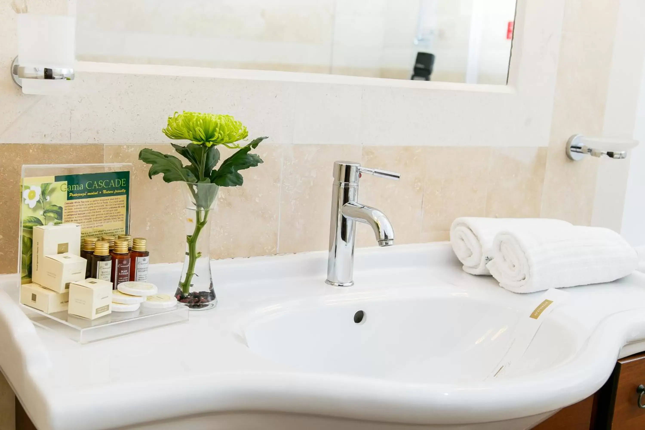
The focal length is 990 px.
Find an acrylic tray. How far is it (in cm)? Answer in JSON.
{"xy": [106, 322], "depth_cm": 109.6}
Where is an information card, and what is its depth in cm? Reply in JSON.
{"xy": [74, 206], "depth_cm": 114.6}
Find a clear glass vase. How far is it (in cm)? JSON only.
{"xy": [198, 247], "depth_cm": 120.9}
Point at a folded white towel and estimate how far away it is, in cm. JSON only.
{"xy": [559, 258], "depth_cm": 138.6}
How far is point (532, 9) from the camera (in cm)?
156.7
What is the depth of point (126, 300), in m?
1.126
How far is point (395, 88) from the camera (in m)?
1.447
